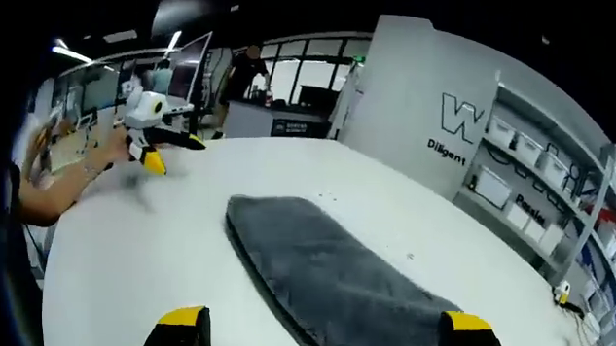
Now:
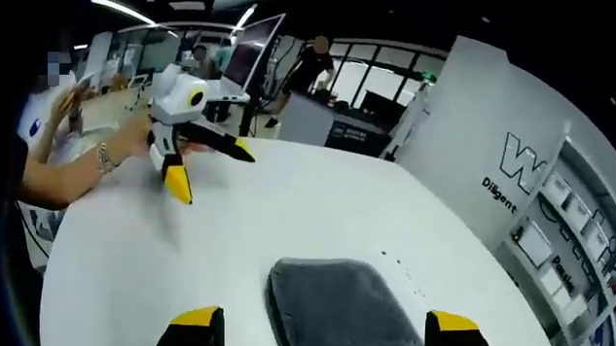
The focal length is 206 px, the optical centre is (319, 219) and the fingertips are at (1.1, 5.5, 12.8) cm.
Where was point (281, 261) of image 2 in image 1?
[234, 196]
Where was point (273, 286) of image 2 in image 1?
[229, 214]
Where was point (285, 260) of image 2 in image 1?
[238, 196]
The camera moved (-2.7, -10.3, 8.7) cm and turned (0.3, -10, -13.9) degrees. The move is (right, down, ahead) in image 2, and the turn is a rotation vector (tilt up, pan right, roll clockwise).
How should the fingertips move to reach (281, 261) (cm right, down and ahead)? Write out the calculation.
Same point in image 1: (234, 196)
Lens distortion: small
Corrected for the turn = (234, 196) rotated by (-0.3, 10, 13.9) degrees = (281, 184)
Disparity in y = 184 - 261 = -77 px
Pixels from centre = 184 - 219 = -35 px
Depth = (focal length · move down - pixels from centre · move ahead) / disparity = (206 · (-10.3) - (-35) · 8.7) / (-77) = (-2121.8 - (-304.5)) / (-77) = -1817.3 / (-77) = 23.6 cm
Right of the camera ≈ -4.5 cm
Down from the camera ≈ 5.0 cm
Offset = (right, down, depth) - fingertips = (-4.5, 5.0, 23.6) - (1.1, 5.5, 12.8) = (-5.6, -0.5, 10.8) cm
Between the fingers? no
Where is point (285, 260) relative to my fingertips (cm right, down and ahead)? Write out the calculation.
Same point in image 1: (238, 196)
Lens distortion: small
Corrected for the turn = (238, 196) rotated by (-0.3, 10, 13.9) degrees = (284, 184)
Disparity in y = 184 - 260 = -76 px
Pixels from centre = 184 - 219 = -35 px
Depth = (focal length · move down - pixels from centre · move ahead) / disparity = (206 · (-10.3) - (-35) · 8.7) / (-76) = (-2121.8 - (-304.5)) / (-76) = -1817.3 / (-76) = 23.9 cm
Right of the camera ≈ -4.1 cm
Down from the camera ≈ 5.0 cm
Offset = (right, down, depth) - fingertips = (-4.1, 5.0, 23.9) - (1.1, 5.5, 12.8) = (-5.2, -0.5, 11.1) cm
Between the fingers? no
